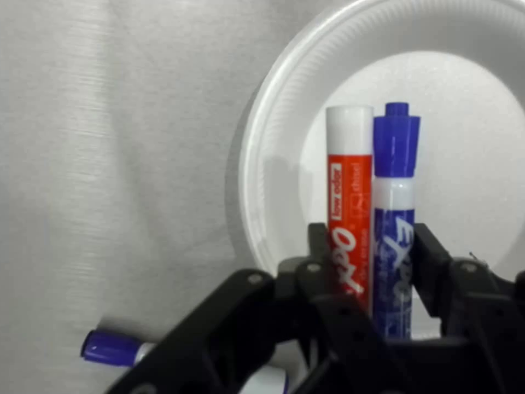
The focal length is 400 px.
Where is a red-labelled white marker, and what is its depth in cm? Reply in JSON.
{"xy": [350, 208], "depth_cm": 15.5}
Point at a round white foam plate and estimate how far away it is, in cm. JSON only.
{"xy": [478, 131], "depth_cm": 25.0}
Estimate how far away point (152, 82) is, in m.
0.232
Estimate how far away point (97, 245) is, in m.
0.245
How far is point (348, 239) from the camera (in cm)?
15.7
